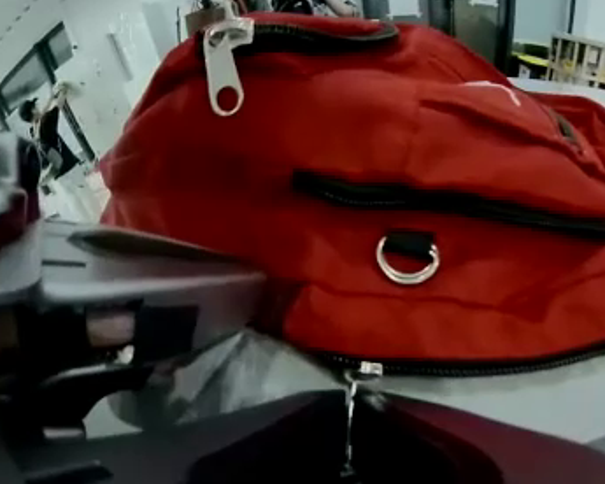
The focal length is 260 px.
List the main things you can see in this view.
A red bag with zippers and a metal ring, gripper jaws, a pale surface, a person in the background and a wooden frame with bars.
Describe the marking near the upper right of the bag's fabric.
A small, curved white mark
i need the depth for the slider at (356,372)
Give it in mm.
approx. 113mm
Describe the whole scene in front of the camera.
A large red bag with black zippers fills most of the view, resting on a pale surface in an indoor room. Dark and metallic-looking gripper parts reach in from the left and bottom edges. Behind the bag are white walls, a person on the left and some blurry furniture on the right.
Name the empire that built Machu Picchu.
The Inca Empire
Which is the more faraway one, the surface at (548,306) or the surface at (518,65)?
the surface at (518,65)
